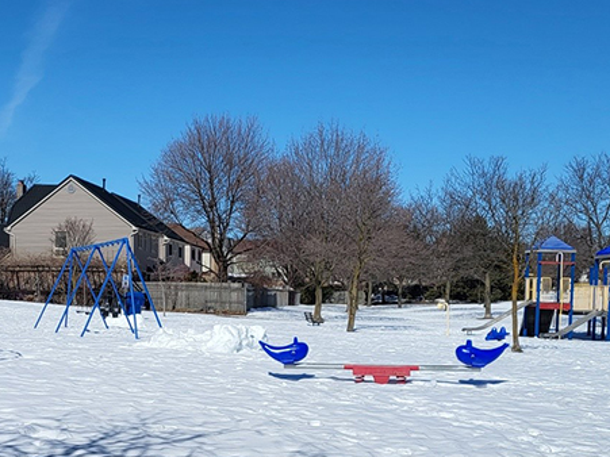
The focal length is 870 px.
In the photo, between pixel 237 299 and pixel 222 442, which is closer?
pixel 222 442

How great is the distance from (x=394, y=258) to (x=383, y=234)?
3564 millimetres

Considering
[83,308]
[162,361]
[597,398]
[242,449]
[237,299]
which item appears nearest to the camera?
[242,449]

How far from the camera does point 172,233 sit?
55732mm

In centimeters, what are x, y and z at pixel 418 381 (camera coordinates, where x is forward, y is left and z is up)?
(1310, -169, -230)

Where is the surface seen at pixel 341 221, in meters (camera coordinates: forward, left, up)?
(34.41, -1.42, 0.29)

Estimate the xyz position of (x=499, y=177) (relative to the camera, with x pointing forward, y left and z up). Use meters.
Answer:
(43.86, -9.68, 2.53)

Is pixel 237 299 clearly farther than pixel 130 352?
Yes

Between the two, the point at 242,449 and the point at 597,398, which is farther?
the point at 597,398

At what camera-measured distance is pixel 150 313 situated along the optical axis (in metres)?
31.7

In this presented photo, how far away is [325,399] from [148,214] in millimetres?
46778

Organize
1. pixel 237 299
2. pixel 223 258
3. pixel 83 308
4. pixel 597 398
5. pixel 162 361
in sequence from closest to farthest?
1. pixel 597 398
2. pixel 162 361
3. pixel 83 308
4. pixel 237 299
5. pixel 223 258

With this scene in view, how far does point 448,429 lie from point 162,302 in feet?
93.5

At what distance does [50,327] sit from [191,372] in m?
11.3

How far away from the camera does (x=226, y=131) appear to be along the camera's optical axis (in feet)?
142

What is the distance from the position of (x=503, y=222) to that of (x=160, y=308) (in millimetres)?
17405

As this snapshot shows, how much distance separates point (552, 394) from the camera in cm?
1225

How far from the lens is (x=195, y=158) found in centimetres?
4335

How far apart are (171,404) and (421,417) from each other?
2804 mm

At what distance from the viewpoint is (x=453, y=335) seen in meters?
26.4

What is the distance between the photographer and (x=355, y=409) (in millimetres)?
10126

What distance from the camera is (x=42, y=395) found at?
32.7 ft

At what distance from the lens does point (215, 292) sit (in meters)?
37.6
